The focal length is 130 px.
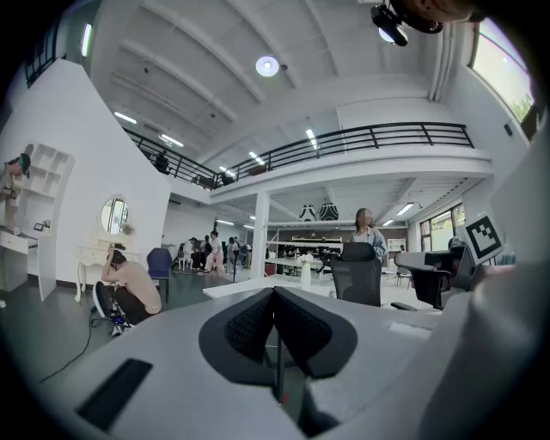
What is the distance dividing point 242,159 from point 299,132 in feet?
12.17

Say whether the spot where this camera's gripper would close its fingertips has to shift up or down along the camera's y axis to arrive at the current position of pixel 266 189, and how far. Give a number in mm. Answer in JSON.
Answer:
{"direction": "up", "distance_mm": 825}

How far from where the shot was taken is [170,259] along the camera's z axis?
6.150 ft

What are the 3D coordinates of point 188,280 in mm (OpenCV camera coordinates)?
(-2271, 1595, 2962)

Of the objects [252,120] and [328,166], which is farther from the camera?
[252,120]

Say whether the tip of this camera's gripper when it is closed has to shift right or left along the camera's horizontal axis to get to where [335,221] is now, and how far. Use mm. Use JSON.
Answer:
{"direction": "right", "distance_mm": 1108}

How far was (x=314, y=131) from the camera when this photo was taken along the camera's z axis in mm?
4860

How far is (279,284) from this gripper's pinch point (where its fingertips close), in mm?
1090

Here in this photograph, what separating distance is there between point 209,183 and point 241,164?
5.282 feet

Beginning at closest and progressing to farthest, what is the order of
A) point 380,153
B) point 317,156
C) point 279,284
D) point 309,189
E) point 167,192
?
point 279,284 → point 380,153 → point 167,192 → point 317,156 → point 309,189

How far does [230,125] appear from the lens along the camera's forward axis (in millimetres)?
5068

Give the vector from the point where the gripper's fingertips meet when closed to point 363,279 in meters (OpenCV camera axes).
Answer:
(0.809, 0.470, 0.858)

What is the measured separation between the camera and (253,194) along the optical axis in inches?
132.34

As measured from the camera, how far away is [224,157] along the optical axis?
7.09 m

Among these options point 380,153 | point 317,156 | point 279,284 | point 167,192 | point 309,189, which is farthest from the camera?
point 309,189

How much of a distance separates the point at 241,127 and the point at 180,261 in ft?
18.55

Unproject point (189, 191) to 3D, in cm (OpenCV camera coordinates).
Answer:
(-276.7, -101.0, 381.8)

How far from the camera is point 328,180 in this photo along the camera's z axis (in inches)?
89.13

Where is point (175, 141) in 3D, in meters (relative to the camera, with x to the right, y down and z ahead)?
(-5.024, -4.158, 5.139)

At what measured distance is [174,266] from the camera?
3.64 meters

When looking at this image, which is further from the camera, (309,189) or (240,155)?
(240,155)

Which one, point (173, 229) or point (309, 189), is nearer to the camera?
point (309, 189)

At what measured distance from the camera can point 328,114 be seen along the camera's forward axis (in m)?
3.92

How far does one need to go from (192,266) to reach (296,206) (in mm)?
4392

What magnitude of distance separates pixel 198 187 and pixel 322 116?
5410 millimetres

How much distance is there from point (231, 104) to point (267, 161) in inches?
130.73

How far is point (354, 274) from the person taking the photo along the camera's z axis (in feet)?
3.23
